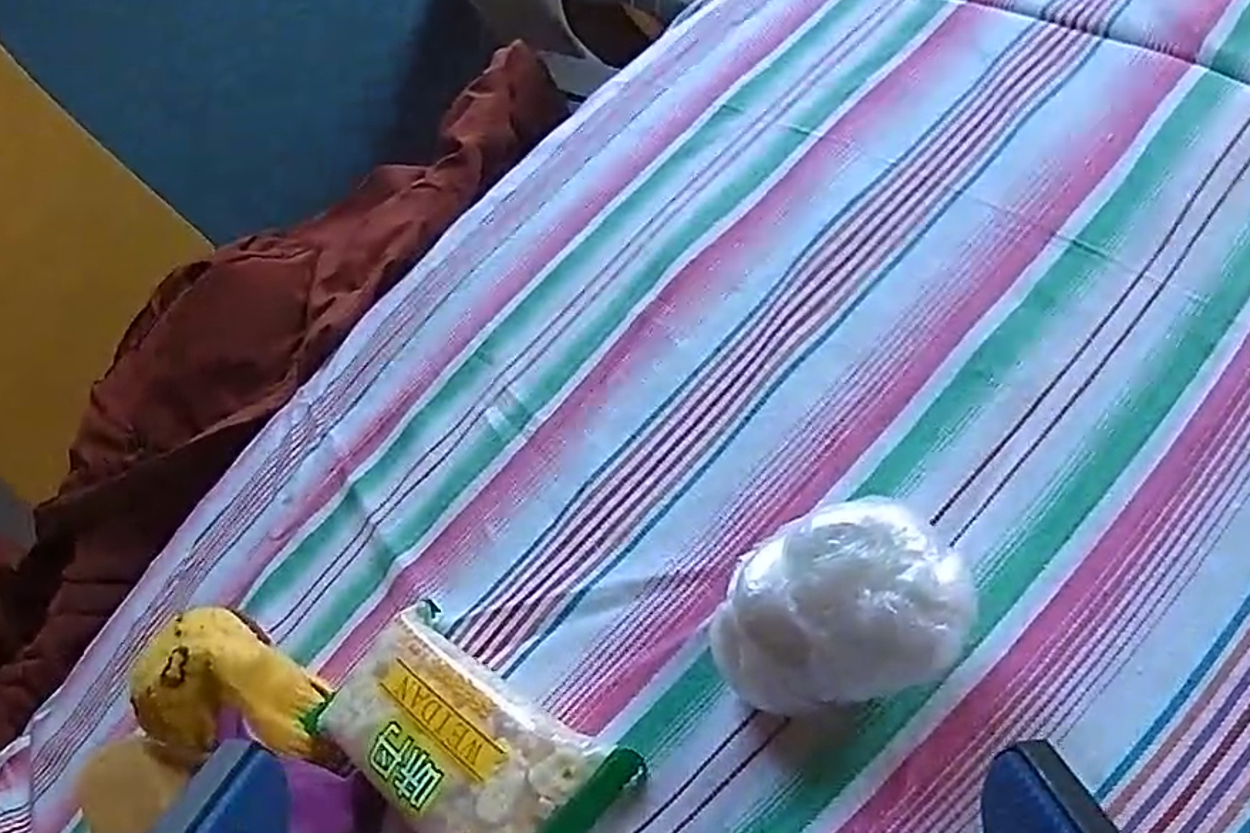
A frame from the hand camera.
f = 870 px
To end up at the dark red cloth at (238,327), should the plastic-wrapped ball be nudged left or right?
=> Left
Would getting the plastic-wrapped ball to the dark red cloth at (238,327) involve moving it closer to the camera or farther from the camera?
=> Farther
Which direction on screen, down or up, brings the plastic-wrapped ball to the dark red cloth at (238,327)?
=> Up
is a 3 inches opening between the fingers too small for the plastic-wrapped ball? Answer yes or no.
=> No
